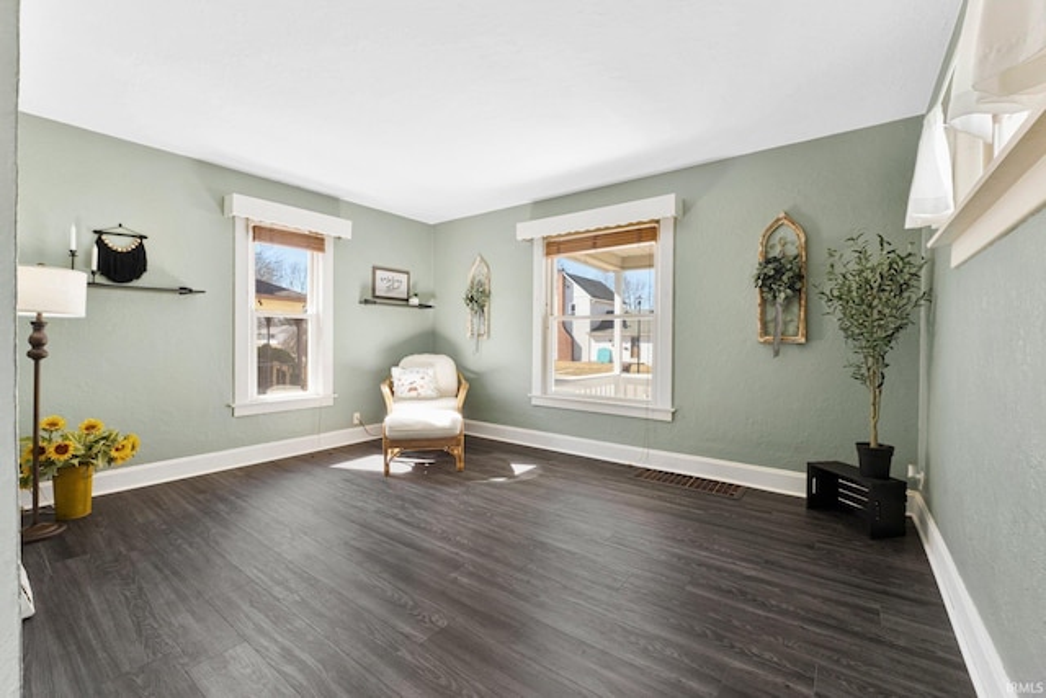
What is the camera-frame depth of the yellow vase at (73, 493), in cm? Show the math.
Opposite edges: (72, 466), (72, 520)
Real span across the view ≈ 32.1 cm
Span in pixels = 520 - 466 = 54 px
Focal length ≈ 450 px
Distance = focal length · real span / span in pixels = 450 · 32.1 / 54 = 267.5 cm
